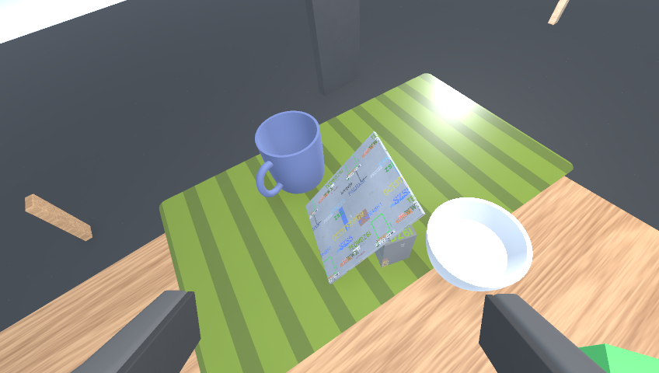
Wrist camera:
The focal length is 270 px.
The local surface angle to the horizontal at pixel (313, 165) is 88 degrees.
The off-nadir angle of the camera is 36 degrees.
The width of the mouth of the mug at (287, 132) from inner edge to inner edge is 82 mm.
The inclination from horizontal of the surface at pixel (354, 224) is 46 degrees.
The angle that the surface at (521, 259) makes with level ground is 84 degrees.
